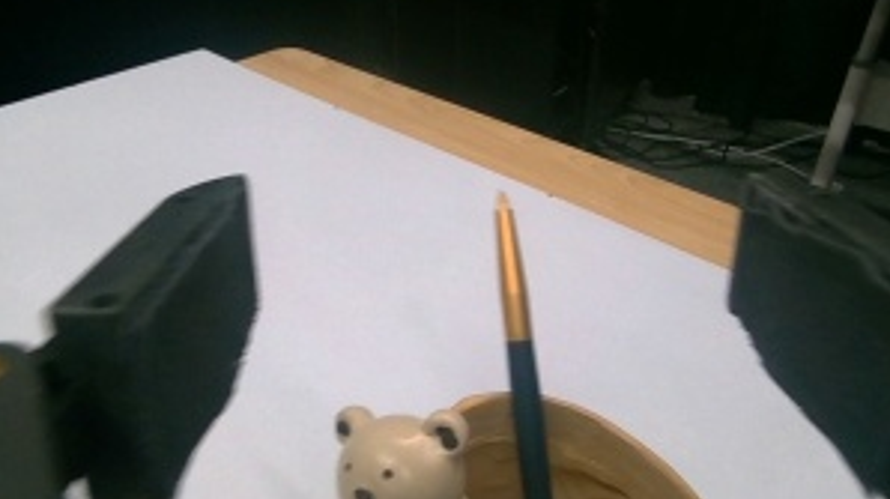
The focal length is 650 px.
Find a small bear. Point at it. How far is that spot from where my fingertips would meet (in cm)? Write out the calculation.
Where the fingertips would meet: at (486, 220), depth ≈ 11.2 cm
Small bear: at (401, 476), depth ≈ 12.8 cm
Ahead = object depth − fingertip depth = 12.8 − 11.2 = 1.6 cm
Right of the fingertips ≈ -1.5 cm
Down from the fingertips ≈ 5.2 cm
Straight-line distance = √(ahead² + right² + down²) = √(1.6² + (-1.5)² + 5.2²) = 5.6 cm
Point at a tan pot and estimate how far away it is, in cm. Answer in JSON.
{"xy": [619, 491], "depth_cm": 16.9}
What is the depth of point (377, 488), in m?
0.128
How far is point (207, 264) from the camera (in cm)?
7.6
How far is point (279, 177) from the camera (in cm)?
42.2
